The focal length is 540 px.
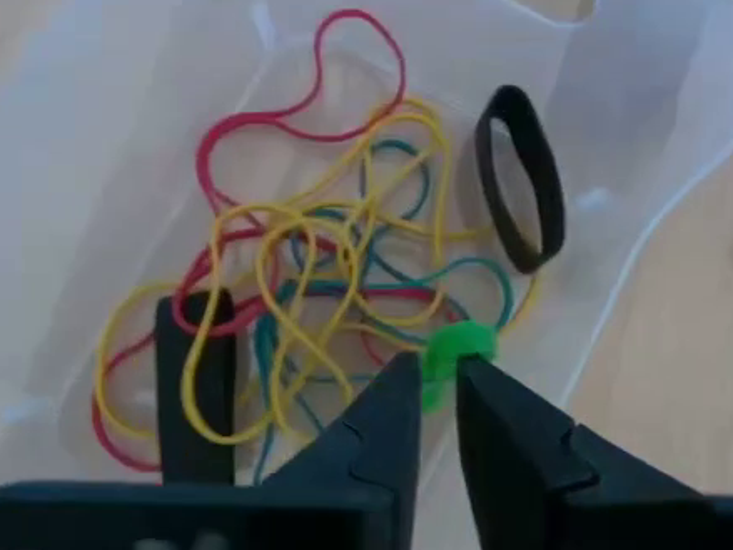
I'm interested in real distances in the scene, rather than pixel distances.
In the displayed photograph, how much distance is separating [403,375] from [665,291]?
0.443 feet

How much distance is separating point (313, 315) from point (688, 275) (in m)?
0.132

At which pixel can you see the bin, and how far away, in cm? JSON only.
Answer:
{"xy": [670, 129], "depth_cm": 19.4}

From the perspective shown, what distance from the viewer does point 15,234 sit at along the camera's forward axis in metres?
0.179

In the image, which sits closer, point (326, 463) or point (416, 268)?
point (326, 463)

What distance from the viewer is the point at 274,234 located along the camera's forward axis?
0.577 feet

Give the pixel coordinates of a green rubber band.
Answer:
(456, 346)

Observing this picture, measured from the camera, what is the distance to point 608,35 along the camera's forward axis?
0.650ft

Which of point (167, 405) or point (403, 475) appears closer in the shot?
point (403, 475)

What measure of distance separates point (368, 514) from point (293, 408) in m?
0.142

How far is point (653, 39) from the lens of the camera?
0.199m

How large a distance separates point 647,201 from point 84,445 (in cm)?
20.7

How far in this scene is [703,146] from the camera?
0.636ft

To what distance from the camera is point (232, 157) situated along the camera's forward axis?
18.6 cm

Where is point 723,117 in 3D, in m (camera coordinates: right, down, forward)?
(0.131, -0.058, 0.196)

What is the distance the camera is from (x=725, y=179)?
0.632 ft

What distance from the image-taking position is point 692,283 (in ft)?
0.614

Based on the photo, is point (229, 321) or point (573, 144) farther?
point (573, 144)

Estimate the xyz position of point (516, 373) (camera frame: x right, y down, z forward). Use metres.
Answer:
(0.050, 0.033, 0.180)
